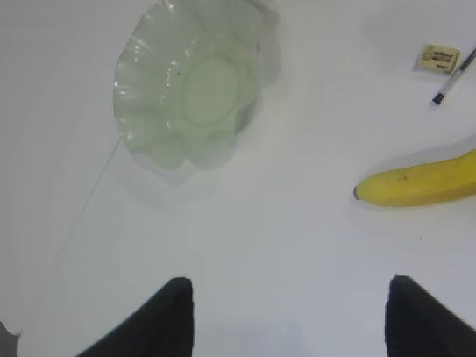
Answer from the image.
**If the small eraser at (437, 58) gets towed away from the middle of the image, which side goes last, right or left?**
left

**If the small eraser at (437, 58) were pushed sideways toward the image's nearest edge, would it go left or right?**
right

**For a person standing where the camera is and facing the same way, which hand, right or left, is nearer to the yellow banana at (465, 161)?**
right

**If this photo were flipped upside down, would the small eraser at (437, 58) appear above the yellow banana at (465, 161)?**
no

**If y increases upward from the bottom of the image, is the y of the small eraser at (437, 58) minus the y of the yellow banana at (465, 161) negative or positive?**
positive

